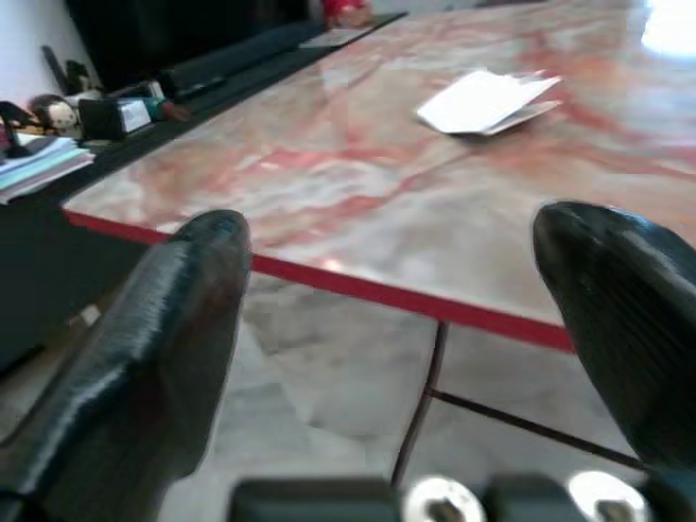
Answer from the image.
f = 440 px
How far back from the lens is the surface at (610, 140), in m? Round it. Approximately 0.34 metres
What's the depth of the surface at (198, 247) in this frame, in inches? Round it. Approximately 3 inches
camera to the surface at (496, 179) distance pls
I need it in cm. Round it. Approximately 32 centimetres
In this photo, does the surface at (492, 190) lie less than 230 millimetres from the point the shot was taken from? No
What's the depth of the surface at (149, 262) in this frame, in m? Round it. Approximately 0.07 metres
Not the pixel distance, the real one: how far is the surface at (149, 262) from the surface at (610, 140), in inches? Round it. Approximately 15 inches
